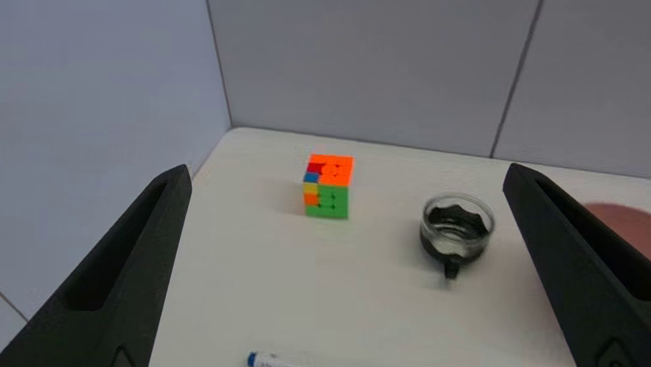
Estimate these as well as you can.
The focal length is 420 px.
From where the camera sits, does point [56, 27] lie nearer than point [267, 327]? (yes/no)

yes

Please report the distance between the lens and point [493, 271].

462 mm

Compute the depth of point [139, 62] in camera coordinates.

454 mm

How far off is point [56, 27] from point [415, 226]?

419 mm

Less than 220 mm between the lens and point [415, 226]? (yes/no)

no

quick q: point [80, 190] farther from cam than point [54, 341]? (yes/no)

yes

